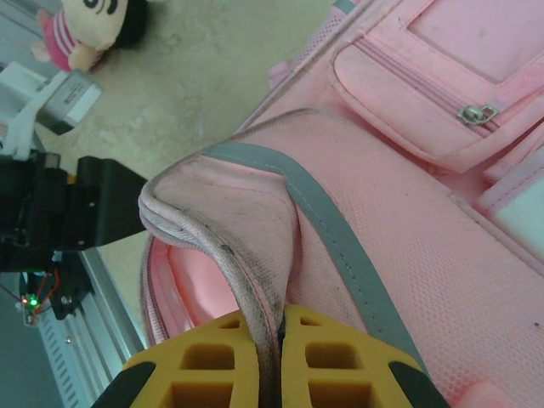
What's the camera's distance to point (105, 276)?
16.6 inches, roughly.
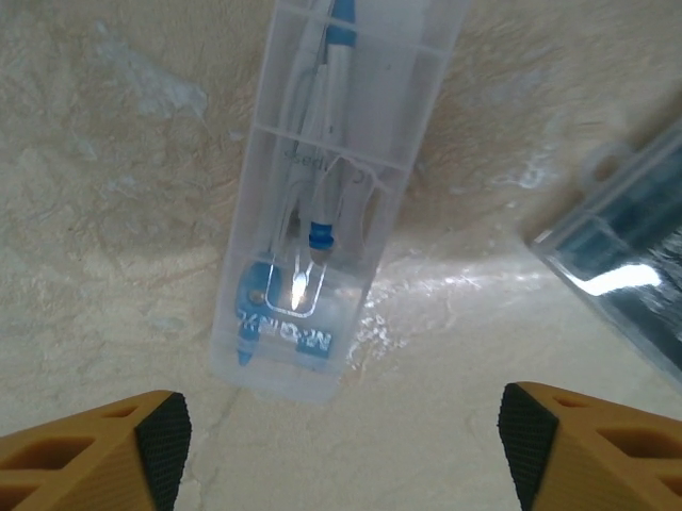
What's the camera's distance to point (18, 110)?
4.7 inches, roughly.
